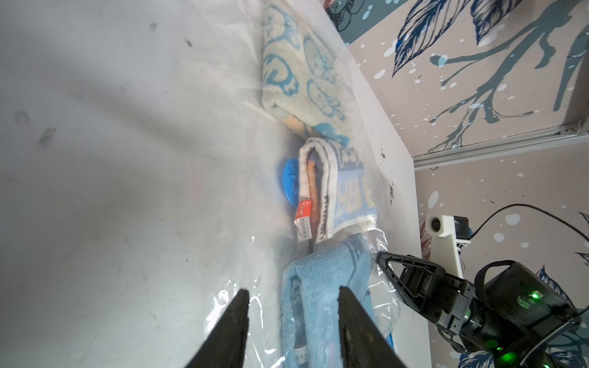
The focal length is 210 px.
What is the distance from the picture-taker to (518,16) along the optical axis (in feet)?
1.253

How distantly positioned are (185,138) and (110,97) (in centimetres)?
4.5

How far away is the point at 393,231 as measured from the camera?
49.0 cm

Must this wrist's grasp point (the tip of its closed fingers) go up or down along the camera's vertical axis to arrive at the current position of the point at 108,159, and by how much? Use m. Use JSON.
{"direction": "up", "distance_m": 0.062}

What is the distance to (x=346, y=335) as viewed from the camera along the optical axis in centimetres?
8.0

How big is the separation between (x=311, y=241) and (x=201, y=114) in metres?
0.154

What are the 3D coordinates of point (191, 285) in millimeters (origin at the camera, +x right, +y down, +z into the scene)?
(-69, 67, 140)

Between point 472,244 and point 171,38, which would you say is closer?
point 171,38

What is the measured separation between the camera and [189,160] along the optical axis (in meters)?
0.151

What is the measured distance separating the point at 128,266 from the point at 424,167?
938 mm

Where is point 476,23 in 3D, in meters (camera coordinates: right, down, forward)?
(0.356, -0.284, 0.399)

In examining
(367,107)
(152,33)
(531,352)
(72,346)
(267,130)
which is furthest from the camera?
(367,107)

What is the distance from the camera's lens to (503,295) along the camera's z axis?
27.6 centimetres

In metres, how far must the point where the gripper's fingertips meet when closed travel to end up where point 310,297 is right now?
0.091

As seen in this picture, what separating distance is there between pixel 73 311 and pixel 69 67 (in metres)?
0.117

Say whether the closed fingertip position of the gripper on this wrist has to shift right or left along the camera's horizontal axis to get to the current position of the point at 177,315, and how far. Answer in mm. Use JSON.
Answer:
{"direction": "left", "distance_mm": 74}

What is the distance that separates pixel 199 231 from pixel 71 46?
12.2 cm

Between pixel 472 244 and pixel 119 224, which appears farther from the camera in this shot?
pixel 472 244

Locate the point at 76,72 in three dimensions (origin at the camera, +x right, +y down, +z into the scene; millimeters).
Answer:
(-118, -55, 112)

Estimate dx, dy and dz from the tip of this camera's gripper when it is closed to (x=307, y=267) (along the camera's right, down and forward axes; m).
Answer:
(0.012, 0.022, 0.086)

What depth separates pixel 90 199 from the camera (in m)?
0.109

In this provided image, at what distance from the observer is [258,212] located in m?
0.192

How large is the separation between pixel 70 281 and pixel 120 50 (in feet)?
0.410

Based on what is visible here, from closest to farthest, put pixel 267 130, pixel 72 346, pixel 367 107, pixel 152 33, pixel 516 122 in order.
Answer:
1. pixel 72 346
2. pixel 152 33
3. pixel 267 130
4. pixel 367 107
5. pixel 516 122

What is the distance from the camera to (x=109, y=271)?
111 millimetres

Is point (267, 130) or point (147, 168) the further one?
point (267, 130)

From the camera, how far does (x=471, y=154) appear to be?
723 millimetres
